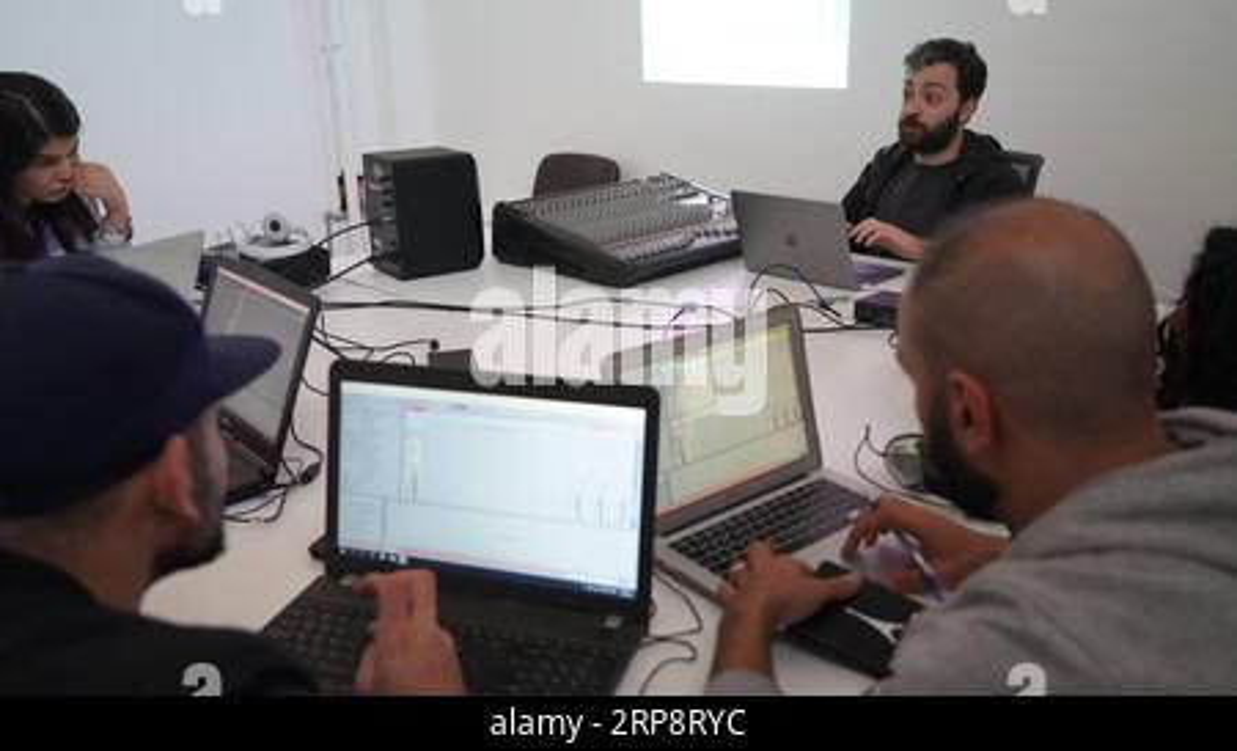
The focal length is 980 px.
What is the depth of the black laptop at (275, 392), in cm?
145.9
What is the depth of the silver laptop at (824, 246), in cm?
224.8
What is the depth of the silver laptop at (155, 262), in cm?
197.8
